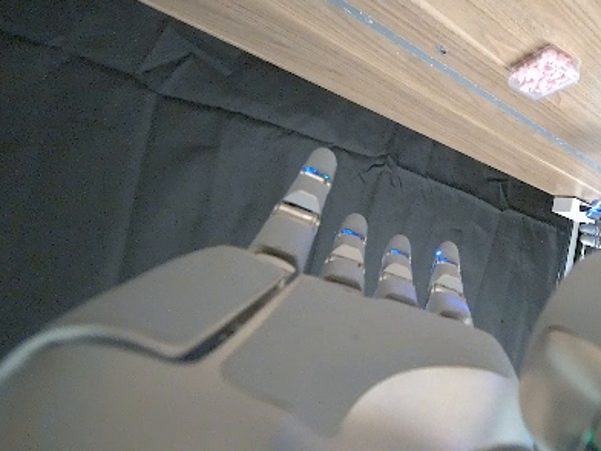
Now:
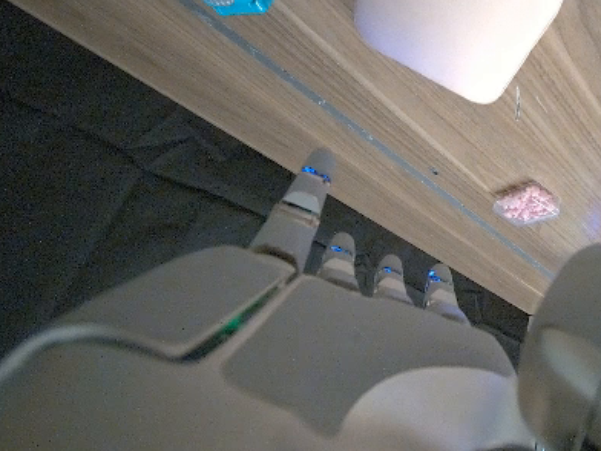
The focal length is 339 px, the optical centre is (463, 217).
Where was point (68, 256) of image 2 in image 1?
[120, 186]
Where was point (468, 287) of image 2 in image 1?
[490, 175]
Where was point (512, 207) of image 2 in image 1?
[528, 79]
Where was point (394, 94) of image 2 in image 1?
out of view
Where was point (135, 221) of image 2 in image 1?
[166, 146]
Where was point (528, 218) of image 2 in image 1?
[546, 89]
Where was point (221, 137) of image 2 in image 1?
[220, 48]
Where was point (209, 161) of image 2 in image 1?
[215, 76]
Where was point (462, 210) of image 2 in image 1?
[476, 92]
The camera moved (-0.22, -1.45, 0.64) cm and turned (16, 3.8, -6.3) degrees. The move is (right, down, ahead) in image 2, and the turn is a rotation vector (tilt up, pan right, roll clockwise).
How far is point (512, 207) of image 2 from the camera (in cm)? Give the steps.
In image 1: (528, 79)
Lens distortion: small, but non-square pixels can throw off triangulation
Estimated depth ≈ 41.0 cm
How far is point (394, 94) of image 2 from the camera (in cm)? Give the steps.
In image 1: out of view, so can't triangulate
Estimated depth ≈ 32.3 cm
